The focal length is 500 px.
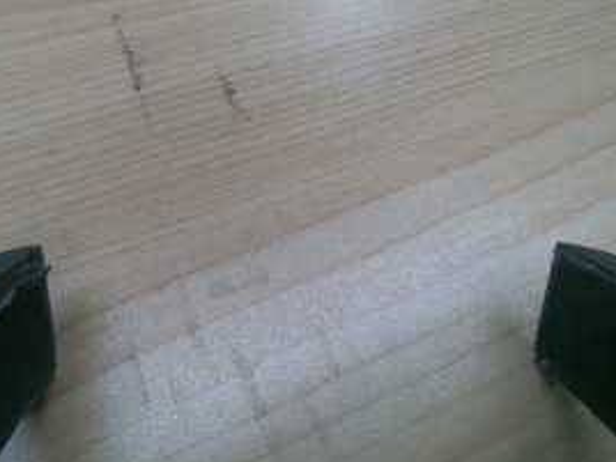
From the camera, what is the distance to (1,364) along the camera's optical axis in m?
0.062

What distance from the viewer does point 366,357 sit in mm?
99

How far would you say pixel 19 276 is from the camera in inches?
2.71

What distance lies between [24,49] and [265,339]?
3.94 inches

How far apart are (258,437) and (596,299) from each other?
0.059m

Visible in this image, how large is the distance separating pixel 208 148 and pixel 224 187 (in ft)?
0.038

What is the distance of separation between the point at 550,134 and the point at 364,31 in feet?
0.176

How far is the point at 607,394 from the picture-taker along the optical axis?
0.262ft

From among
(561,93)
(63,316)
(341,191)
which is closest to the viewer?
(63,316)

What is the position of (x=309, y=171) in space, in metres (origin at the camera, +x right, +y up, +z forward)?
(0.000, 0.014, 0.116)

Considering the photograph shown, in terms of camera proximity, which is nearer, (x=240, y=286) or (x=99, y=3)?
(x=240, y=286)

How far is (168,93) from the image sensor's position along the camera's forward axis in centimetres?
12.2

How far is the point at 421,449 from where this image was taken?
0.093 m

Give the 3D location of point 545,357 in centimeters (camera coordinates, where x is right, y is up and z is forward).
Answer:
(4.5, -2.4, 10.1)

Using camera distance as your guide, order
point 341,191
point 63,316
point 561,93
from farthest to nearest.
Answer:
point 561,93, point 341,191, point 63,316

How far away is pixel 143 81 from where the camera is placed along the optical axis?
4.83 inches

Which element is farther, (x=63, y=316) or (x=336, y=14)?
(x=336, y=14)

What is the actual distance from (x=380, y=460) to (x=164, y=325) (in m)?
0.047

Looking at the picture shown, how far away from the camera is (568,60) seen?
14.0 cm

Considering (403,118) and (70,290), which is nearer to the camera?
(70,290)

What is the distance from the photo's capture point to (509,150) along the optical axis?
0.125 m

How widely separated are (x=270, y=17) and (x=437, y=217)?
0.235 ft

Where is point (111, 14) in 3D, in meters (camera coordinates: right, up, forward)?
(-0.054, 0.060, 0.131)
